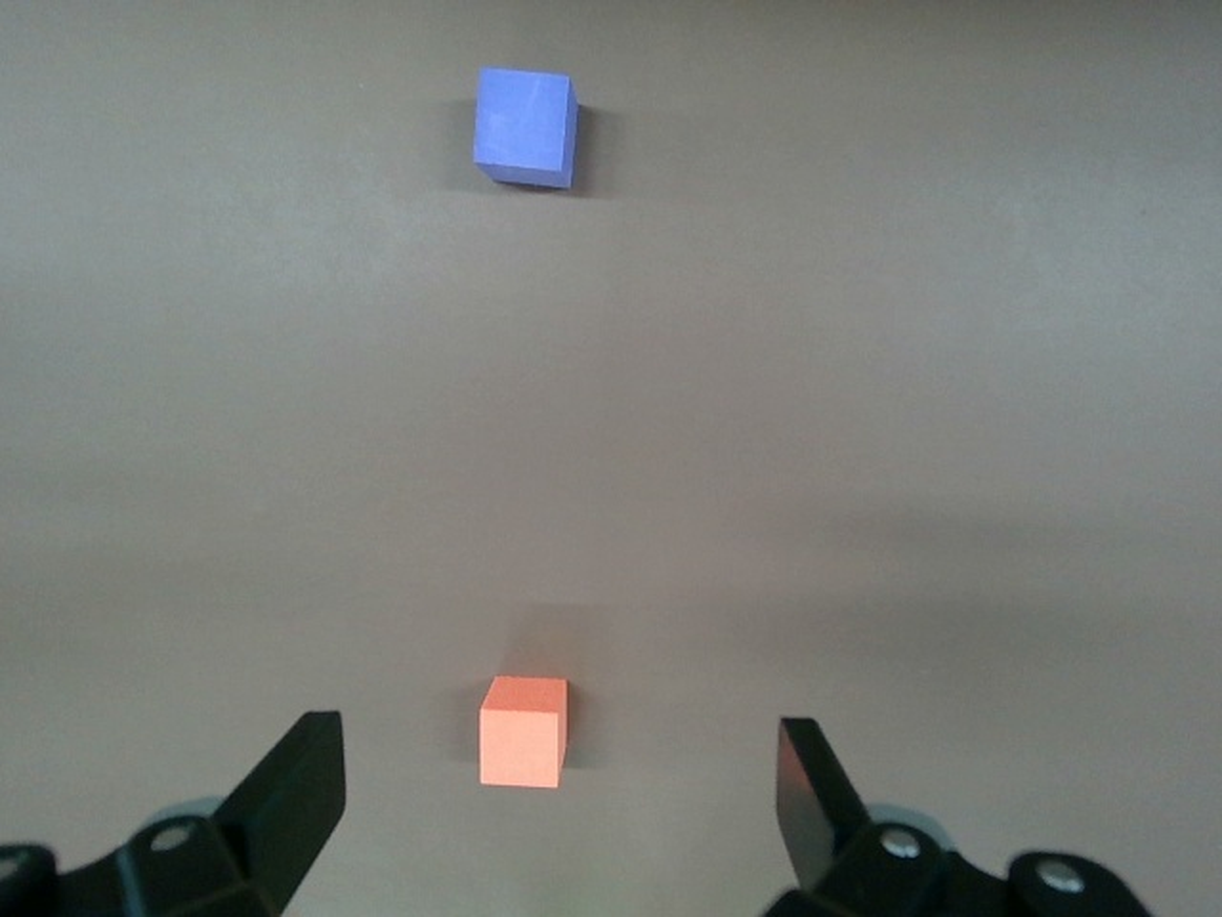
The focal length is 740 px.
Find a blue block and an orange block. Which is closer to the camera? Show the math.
Blue block: pixel (524, 109), depth: about 48.1 cm
Orange block: pixel (524, 715), depth: about 55.9 cm
Comparison: 48.1 < 55.9
Closer to the camera: blue block
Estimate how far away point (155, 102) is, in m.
0.54
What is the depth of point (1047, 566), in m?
0.58
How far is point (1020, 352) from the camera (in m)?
0.56
